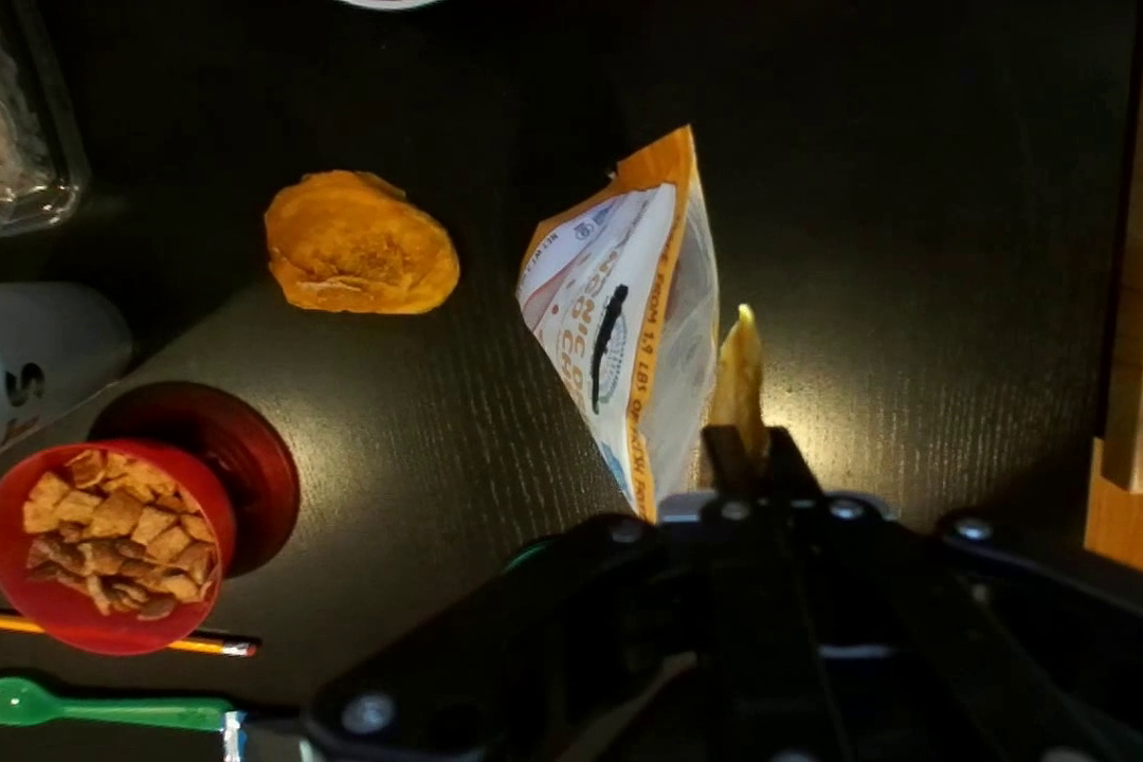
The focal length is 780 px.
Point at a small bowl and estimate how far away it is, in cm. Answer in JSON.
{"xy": [56, 606], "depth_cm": 42.6}
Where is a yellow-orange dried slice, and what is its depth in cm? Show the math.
Pixel: (362, 250)
Endpoints: (267, 239), (452, 244)
Size in pixels = √((452 - 267)² + (244 - 239)²) = 185 px
Physical size ≈ 9.6 cm
Distance = focal length × physical size / size in pixels = 780 × 9.6 / 185 = 40.5 cm
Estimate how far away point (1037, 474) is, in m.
0.43
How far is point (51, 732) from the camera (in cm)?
48.7
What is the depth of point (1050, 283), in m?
0.41
